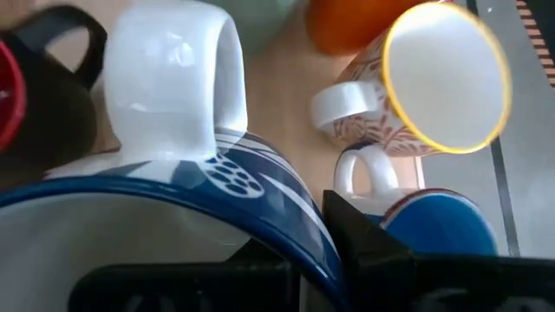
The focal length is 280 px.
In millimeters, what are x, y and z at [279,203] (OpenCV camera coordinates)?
(0, 11, 69)

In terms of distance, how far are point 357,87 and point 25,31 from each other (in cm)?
18.1

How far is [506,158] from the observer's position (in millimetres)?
1532

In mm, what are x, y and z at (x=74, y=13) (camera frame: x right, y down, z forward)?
(-127, -89, 171)

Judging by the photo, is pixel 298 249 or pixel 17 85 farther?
pixel 17 85

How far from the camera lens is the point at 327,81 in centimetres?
25.2

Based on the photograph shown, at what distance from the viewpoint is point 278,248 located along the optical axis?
0.057m

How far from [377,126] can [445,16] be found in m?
0.073

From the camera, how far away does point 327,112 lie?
0.153m

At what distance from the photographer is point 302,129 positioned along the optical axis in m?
0.241

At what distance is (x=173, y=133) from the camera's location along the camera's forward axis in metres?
0.071

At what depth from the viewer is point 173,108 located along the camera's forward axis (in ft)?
0.230

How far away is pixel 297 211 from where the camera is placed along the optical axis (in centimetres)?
7.1

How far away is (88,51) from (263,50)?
0.422ft

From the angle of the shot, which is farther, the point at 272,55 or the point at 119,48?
the point at 272,55

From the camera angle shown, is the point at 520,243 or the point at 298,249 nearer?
the point at 298,249

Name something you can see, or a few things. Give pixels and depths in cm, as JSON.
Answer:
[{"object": "blue mug", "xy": [434, 220], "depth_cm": 15.8}]

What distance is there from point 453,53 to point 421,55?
2.0 centimetres
